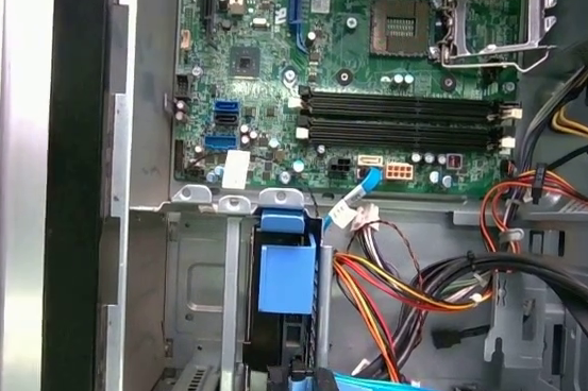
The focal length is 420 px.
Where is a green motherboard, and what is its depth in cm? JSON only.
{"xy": [359, 36], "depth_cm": 29.8}
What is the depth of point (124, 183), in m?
0.151
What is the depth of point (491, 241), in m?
0.289
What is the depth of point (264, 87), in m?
0.299
